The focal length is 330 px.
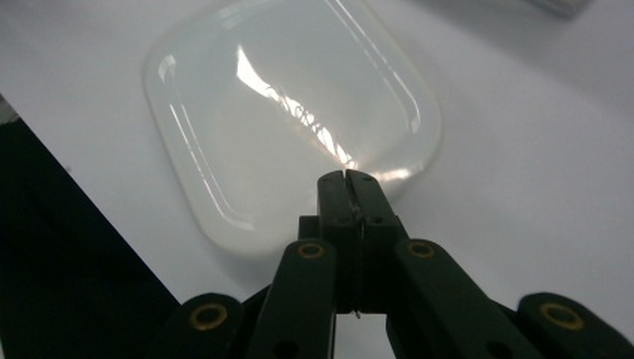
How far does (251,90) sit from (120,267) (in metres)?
0.139

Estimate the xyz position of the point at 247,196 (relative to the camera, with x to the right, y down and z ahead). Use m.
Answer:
(-0.043, 0.011, 0.201)

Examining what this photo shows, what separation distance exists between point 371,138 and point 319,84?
5.2cm

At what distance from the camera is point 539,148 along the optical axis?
18.8 cm

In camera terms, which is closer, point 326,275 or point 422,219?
point 326,275

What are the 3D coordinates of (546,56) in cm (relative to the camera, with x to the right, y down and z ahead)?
(14.6, -7.8, 20.4)

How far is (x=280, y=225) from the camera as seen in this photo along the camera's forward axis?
19.3 cm

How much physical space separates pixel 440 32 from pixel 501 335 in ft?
0.709

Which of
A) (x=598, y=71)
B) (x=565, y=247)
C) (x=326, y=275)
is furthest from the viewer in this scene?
(x=598, y=71)

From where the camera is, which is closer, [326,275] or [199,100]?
[326,275]

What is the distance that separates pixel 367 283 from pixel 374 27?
0.198 meters

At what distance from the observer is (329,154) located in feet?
0.662

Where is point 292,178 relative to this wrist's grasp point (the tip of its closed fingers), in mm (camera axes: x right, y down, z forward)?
(-24, -7, 88)

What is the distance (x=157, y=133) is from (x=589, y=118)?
0.890 feet

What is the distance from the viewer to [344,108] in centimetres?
21.0

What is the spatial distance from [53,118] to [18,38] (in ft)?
0.283

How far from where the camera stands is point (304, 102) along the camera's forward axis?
21.4cm

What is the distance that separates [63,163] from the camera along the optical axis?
0.222 meters

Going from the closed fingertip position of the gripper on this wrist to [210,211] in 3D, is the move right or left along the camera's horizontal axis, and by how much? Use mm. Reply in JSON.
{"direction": "left", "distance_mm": 75}

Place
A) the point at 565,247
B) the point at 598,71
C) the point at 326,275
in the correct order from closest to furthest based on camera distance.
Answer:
the point at 326,275, the point at 565,247, the point at 598,71

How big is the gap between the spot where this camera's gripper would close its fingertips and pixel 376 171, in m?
0.088

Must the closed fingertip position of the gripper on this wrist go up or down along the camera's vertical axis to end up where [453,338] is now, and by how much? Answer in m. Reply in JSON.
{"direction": "down", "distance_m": 0.017}

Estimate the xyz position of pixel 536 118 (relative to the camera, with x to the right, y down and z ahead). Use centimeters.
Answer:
(13.2, -3.6, 19.4)

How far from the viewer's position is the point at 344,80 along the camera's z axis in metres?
0.216

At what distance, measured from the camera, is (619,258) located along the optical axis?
16.8cm

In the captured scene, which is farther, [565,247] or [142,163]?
[142,163]

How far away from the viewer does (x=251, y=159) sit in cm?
20.7
